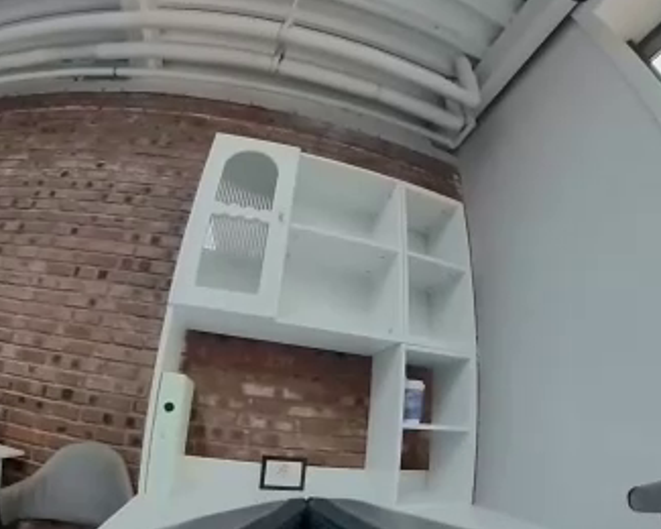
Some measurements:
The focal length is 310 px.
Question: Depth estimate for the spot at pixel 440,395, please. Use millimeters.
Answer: 1067 millimeters from the camera.

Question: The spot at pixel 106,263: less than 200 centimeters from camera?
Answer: Yes.

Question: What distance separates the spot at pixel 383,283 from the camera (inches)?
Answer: It's roughly 45.3 inches from the lens.

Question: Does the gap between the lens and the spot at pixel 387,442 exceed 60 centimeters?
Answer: Yes.

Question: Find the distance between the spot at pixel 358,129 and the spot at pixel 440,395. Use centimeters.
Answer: Approximately 152.7 centimeters.

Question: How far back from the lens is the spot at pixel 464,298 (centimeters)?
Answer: It's roughly 112.7 centimeters from the lens.

